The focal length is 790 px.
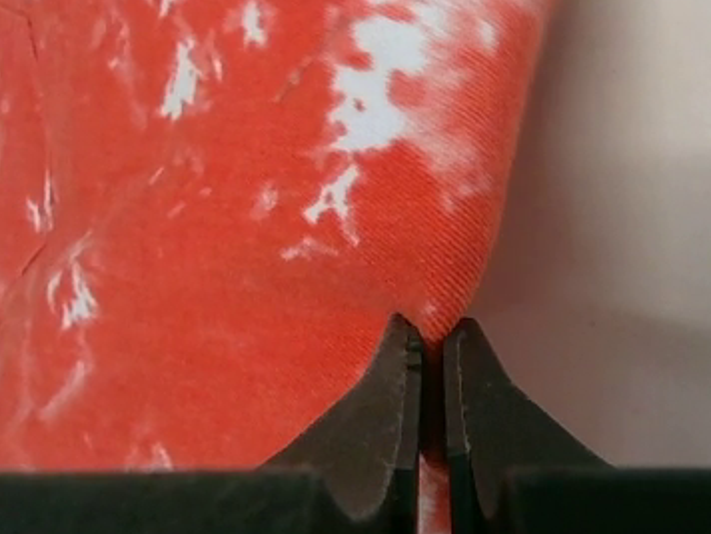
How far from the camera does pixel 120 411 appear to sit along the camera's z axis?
0.717 feet

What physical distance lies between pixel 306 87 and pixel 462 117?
0.145 ft

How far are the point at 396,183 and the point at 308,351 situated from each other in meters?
0.043

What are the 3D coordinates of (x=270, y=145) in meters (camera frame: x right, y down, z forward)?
(-0.019, -0.028, 0.183)

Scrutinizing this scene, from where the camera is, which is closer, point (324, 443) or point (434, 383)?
point (324, 443)

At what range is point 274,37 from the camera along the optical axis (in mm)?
188

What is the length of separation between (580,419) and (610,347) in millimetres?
21

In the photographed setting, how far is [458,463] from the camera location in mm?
83

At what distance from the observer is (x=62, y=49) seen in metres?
0.266

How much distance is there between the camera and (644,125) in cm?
18.8

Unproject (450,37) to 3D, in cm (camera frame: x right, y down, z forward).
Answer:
(1.9, -4.6, 15.5)

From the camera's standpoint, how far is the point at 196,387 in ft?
0.646

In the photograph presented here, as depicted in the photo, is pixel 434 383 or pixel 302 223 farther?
pixel 302 223

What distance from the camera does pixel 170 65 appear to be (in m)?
0.218

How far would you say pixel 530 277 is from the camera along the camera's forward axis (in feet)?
0.698

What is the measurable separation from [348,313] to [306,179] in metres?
0.031

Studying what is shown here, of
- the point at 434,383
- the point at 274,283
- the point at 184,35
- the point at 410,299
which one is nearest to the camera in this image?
the point at 434,383

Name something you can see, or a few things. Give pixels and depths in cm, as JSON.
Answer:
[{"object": "trousers", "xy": [196, 189], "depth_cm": 20.1}]
